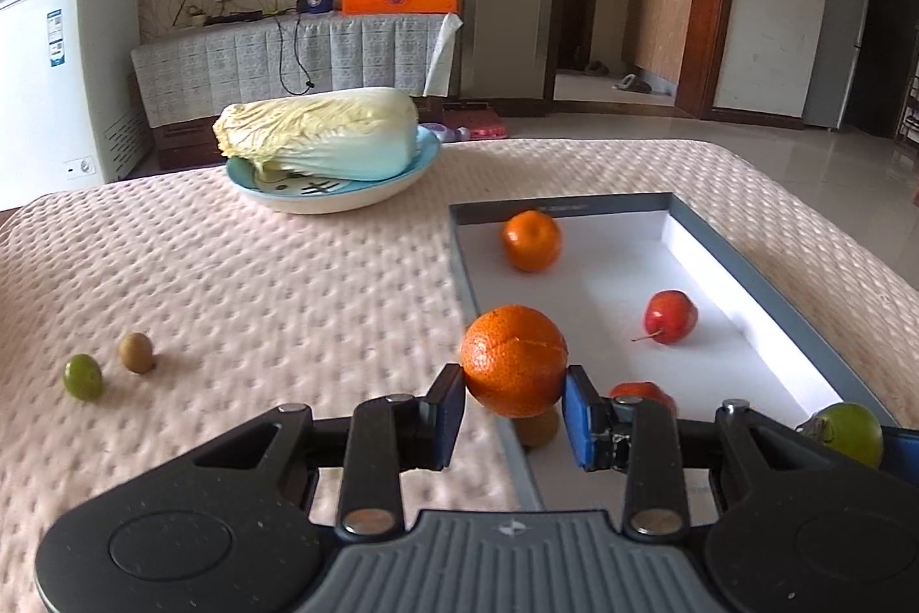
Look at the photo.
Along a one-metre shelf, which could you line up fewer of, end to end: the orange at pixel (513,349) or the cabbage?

The cabbage

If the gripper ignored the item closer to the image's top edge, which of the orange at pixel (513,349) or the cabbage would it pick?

The orange

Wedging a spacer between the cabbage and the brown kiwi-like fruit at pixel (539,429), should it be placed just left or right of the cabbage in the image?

Right

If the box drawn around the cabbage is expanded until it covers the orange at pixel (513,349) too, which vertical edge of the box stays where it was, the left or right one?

Left

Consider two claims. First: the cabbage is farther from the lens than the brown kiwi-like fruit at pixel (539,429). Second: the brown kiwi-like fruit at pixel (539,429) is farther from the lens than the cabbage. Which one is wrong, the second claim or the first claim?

The second claim

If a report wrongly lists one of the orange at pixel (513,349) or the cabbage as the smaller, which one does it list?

The cabbage

